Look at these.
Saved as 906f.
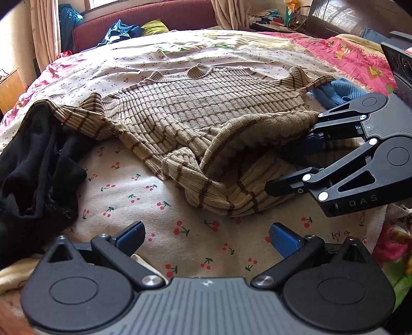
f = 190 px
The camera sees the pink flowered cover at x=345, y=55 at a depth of 57.9 centimeters.
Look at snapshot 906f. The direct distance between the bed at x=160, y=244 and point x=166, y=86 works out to 33.6 centimeters.
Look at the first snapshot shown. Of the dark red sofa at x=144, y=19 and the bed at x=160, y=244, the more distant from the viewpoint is the dark red sofa.
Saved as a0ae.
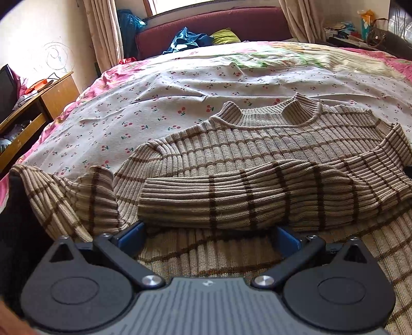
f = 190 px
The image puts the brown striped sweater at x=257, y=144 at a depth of 20.9 centimeters.
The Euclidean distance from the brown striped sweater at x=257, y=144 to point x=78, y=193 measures 18.7 centimeters.
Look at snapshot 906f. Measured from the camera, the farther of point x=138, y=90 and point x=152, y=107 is point x=138, y=90.
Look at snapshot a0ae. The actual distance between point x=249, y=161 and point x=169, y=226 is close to 10.2 centimeters.
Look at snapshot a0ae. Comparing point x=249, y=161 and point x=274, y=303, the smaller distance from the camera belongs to point x=274, y=303.
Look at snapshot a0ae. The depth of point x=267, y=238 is 14.1 centimeters.
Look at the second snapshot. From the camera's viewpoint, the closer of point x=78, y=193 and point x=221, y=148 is point x=78, y=193.
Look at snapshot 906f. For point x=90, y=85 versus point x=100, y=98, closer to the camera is point x=100, y=98.
